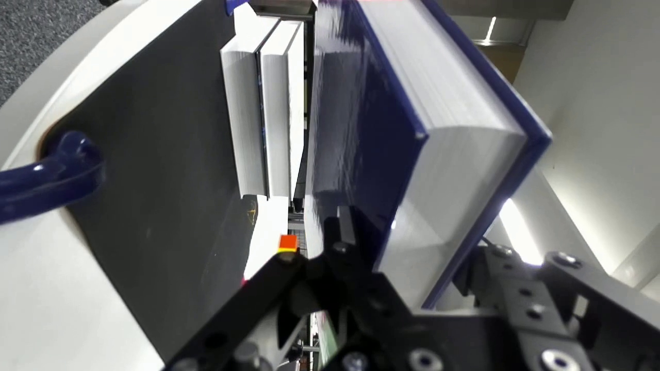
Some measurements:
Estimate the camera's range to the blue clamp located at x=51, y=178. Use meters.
0.170m or so.
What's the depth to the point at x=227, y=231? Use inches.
Maybe 21.2in.
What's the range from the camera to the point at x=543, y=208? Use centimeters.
Somewhere near 273.2cm.
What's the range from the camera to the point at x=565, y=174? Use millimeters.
The depth is 2665mm.
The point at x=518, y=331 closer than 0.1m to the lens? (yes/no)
yes
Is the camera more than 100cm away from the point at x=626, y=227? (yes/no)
yes
